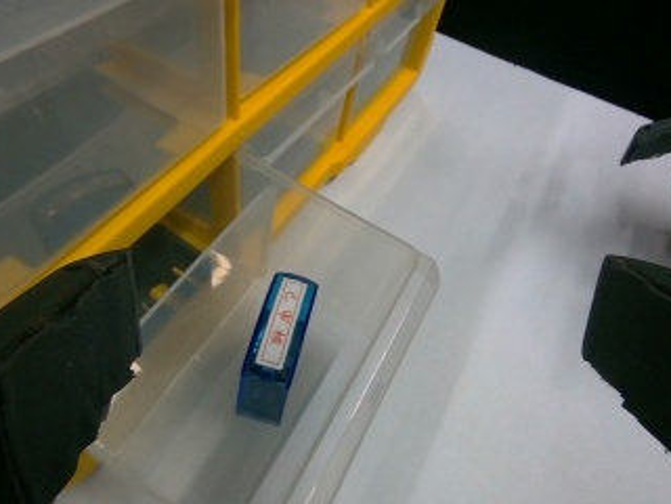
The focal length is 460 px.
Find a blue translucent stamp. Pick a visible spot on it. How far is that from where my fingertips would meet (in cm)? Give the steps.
Where the fingertips would meet: pixel (357, 282), depth ≈ 11.4 cm
Blue translucent stamp: pixel (279, 330), depth ≈ 17.2 cm
Forward = object depth - fingertip depth = 17.2 - 11.4 = 5.8 cm
Right of the fingertips ≈ -2.4 cm
Down from the fingertips ≈ 2.2 cm
Total distance = √(forward² + right² + down²) = √(5.8² + (-2.4)² + 2.2²) = 6.7 cm
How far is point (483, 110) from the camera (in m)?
0.41
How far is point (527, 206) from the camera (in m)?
0.35
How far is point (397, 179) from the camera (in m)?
0.35
